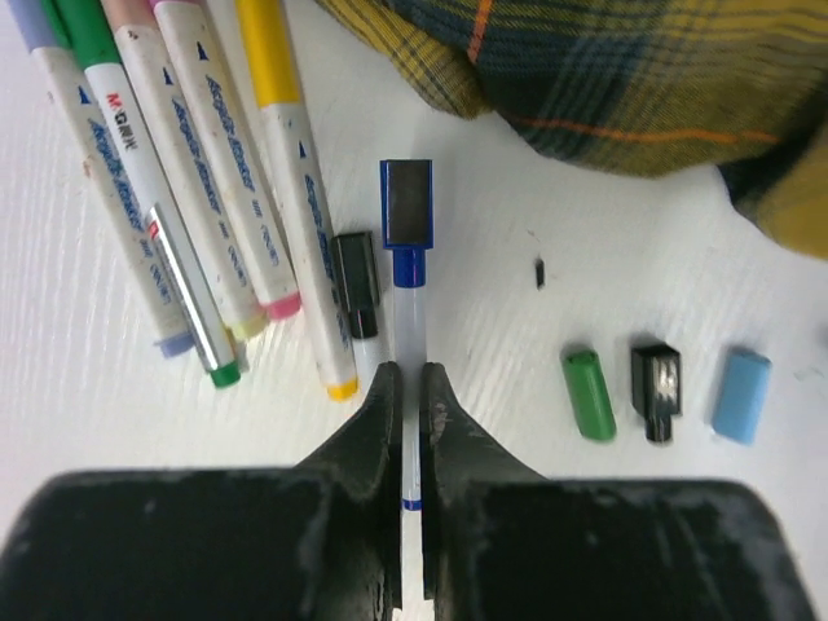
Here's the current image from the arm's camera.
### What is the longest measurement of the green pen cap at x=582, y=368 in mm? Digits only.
33

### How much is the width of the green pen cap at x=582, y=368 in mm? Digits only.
12

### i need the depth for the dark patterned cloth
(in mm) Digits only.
113

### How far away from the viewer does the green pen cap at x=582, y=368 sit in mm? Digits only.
166

